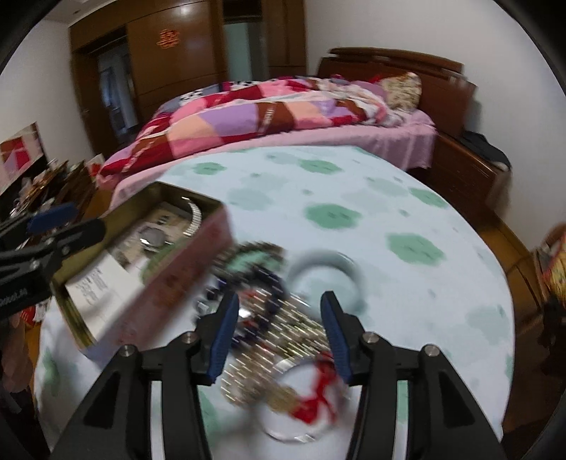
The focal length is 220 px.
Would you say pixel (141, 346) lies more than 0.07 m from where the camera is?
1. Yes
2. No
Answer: 1.
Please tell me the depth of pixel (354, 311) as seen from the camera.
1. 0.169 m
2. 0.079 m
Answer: 1.
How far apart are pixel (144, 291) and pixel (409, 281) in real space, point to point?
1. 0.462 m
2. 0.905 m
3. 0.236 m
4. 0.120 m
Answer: 3.
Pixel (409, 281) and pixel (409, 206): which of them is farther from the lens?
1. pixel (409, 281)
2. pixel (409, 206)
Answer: 2.
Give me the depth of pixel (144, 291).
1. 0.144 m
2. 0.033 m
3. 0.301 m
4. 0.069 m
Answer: 1.
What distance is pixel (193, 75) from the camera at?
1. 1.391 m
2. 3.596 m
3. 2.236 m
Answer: 3.
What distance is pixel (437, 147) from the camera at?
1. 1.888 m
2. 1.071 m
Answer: 2.
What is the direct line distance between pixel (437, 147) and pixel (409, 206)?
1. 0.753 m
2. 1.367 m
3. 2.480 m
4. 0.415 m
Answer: 2.
